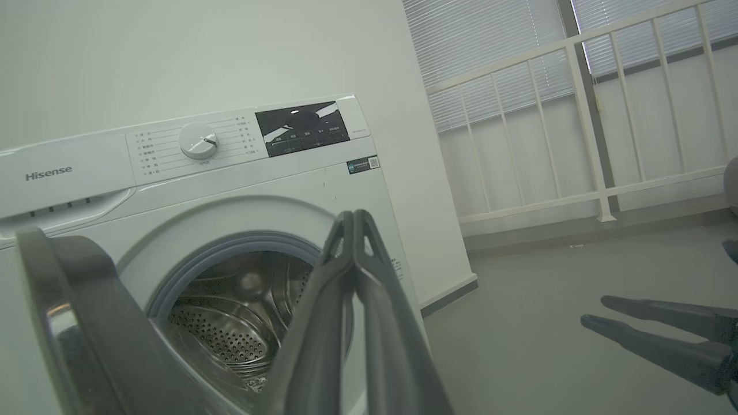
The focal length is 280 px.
Say the depth of the spot at (x=168, y=225).
=> 42.3 cm
Along the viewing direction, how far away is the spot at (x=598, y=205)?
=> 156.4 cm
From where this photo was taken, how far away is the spot at (x=323, y=217)?
=> 51.4 cm
what is distance between the spot at (x=323, y=217) and the spot at (x=125, y=151)
=> 31.4 cm
How much distance separates the camera from the spot at (x=395, y=103)?
=> 120.4 cm
